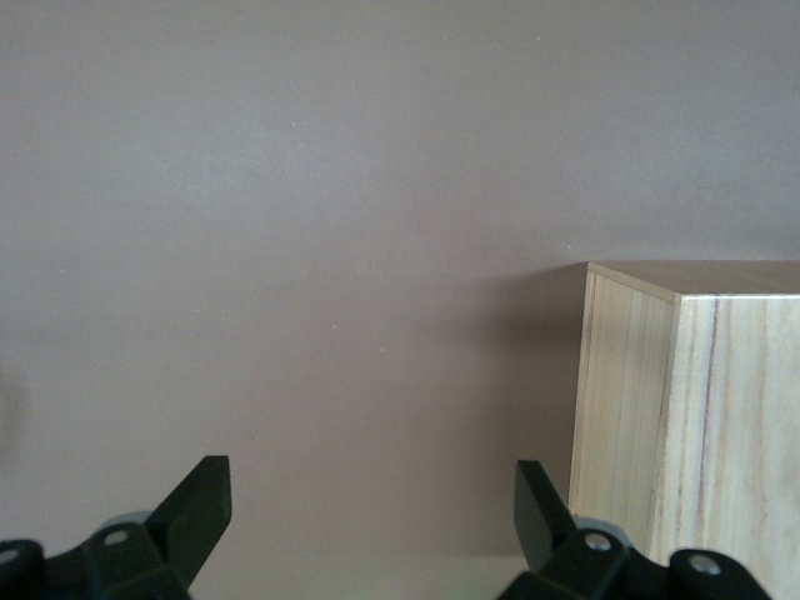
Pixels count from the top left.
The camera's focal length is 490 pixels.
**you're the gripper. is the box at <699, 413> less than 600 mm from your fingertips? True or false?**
True

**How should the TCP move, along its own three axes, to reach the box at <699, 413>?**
Right 258 mm, down 49 mm, forward 236 mm

